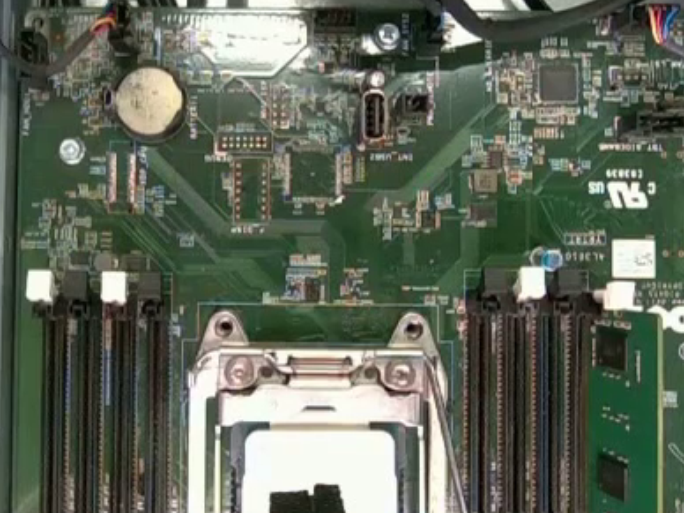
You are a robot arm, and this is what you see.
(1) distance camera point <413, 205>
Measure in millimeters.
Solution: About 212 millimeters.
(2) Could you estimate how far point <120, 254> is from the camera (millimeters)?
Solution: 203 millimeters from the camera.
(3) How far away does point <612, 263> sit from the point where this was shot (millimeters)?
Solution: Approximately 218 millimeters.
